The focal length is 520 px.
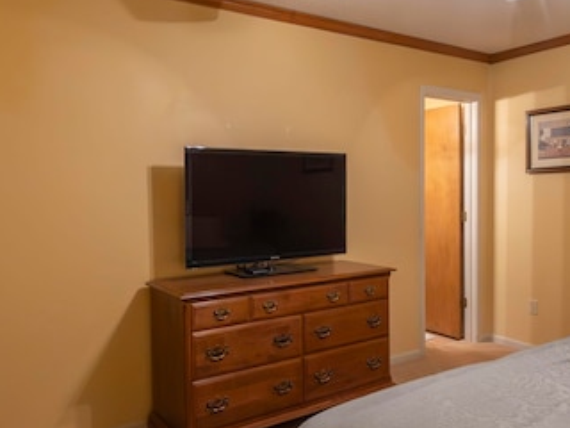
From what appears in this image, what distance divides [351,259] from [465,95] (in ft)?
5.61

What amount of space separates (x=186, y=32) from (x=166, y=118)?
0.51m

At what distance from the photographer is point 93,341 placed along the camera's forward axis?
8.93ft

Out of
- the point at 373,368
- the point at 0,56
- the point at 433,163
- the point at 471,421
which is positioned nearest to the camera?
the point at 471,421

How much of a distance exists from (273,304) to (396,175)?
1.63 metres

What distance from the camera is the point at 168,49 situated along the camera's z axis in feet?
9.49

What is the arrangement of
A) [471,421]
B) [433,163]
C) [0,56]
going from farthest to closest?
[433,163], [0,56], [471,421]

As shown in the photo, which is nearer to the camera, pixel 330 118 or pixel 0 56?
pixel 0 56

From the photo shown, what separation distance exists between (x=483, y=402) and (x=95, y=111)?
226cm

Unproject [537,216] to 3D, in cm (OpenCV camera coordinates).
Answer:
(198, 2, 395)

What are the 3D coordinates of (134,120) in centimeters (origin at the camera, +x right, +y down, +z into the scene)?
(-80, -50, 280)

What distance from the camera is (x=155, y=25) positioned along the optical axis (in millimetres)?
2857

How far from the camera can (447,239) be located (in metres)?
4.41

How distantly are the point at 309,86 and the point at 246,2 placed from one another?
25.4 inches

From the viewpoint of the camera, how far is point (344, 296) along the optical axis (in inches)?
114

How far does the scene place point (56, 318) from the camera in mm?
2638

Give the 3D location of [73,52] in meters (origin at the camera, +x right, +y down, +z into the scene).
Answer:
(-1.05, -0.81, 2.64)

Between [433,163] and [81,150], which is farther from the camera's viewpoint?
[433,163]

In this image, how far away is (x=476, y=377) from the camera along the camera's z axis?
160 cm

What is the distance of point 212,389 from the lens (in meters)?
2.49

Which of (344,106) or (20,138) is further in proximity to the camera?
(344,106)

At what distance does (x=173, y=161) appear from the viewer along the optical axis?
2923 mm

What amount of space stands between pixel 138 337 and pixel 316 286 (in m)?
1.01
